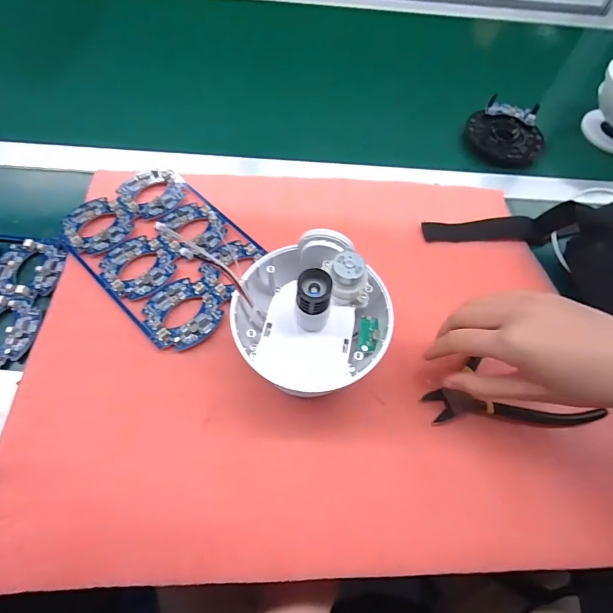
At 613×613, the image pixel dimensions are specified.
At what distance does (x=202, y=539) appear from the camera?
27.7cm

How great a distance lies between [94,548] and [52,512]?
0.040 m

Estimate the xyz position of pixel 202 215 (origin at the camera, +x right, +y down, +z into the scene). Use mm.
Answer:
(-111, -97, 402)

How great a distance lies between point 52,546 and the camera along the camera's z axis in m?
0.269

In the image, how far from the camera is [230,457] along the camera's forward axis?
11.71 inches

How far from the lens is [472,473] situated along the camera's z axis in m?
0.304

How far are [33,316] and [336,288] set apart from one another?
28.6 centimetres

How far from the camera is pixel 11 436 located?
0.286m

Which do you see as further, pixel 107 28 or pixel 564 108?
pixel 107 28

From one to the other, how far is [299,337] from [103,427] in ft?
0.573

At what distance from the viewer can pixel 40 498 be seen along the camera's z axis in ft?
0.906

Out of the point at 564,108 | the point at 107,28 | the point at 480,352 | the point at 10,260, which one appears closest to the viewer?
the point at 480,352

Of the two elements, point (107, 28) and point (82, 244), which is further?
point (107, 28)

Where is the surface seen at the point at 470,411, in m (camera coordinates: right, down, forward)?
(0.139, 0.089, 0.320)

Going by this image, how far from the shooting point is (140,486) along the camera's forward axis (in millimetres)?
289

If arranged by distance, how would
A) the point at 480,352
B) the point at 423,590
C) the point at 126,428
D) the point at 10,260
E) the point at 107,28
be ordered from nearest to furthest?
the point at 480,352
the point at 126,428
the point at 10,260
the point at 423,590
the point at 107,28

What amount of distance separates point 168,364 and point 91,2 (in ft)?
3.832

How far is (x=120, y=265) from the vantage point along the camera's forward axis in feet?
1.201

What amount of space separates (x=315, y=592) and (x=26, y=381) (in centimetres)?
32.2

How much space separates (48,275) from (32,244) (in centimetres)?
4.0

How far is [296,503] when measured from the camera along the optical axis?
29.1cm

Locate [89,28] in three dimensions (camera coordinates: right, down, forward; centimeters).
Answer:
(-57.7, -73.9, 100.2)

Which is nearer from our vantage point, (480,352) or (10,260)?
(480,352)
